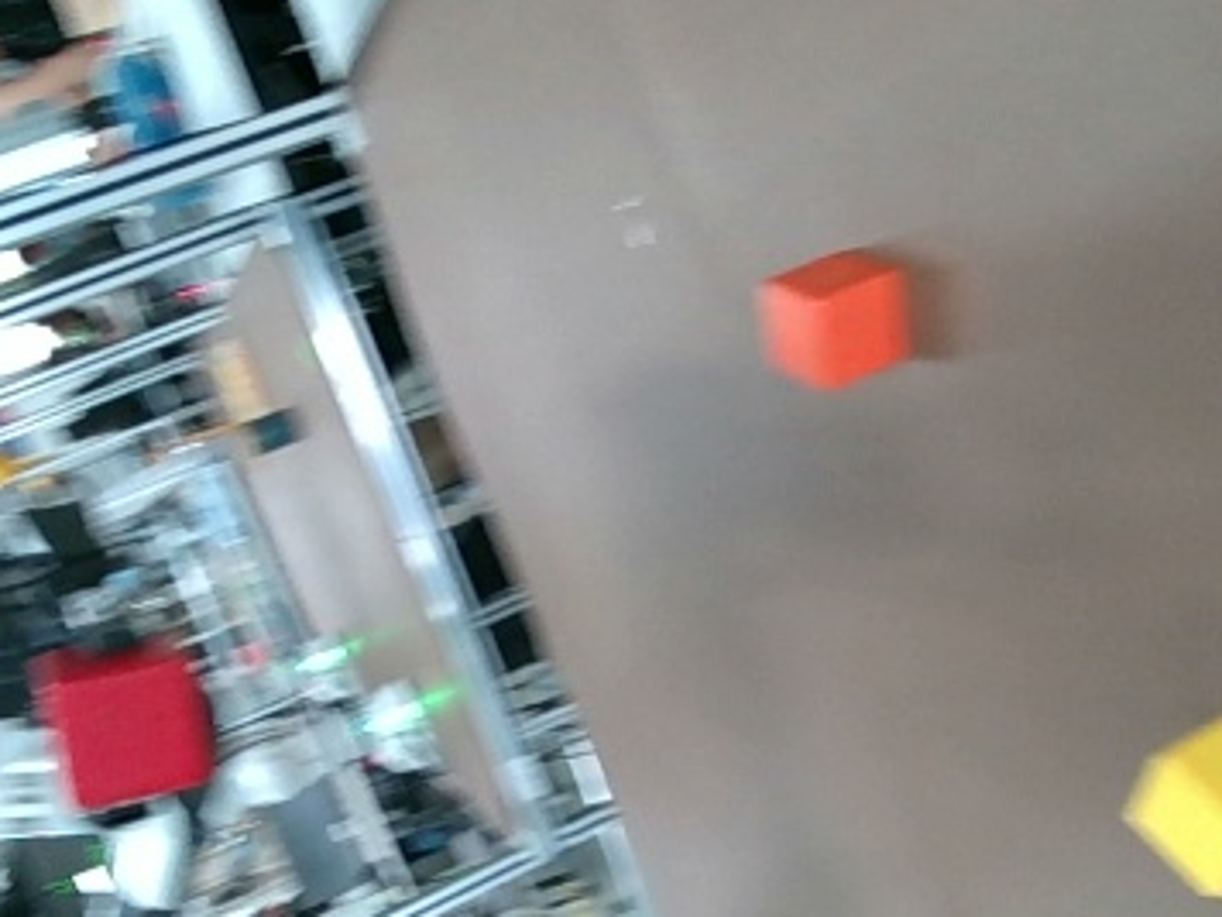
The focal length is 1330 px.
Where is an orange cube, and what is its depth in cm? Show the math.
Location: (835, 314)
Edges: (768, 333), (906, 308)
Apparent size = sqrt((906 - 768)^2 + (333 - 308)^2) = 140 px
Physical size ≈ 7.0 cm
Distance from the camera = focal length * physical size / apparent size = 1330 * 7.0 / 140 = 66.5 cm
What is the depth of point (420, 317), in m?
1.575
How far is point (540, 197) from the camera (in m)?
1.063
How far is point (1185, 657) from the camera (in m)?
0.589
